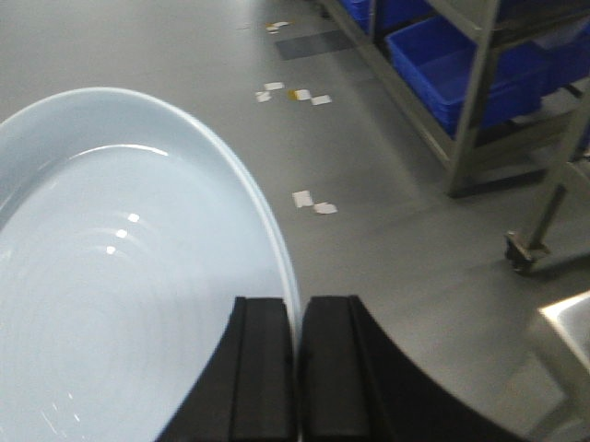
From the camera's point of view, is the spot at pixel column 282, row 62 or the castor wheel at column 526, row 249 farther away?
the spot at pixel column 282, row 62
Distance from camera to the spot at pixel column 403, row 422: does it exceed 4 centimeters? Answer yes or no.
yes
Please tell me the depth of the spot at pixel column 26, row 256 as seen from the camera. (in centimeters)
18 centimeters
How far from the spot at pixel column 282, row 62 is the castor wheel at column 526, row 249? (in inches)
53 inches
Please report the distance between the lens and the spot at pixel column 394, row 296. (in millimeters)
1256 millimeters
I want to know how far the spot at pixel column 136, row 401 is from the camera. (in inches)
6 inches
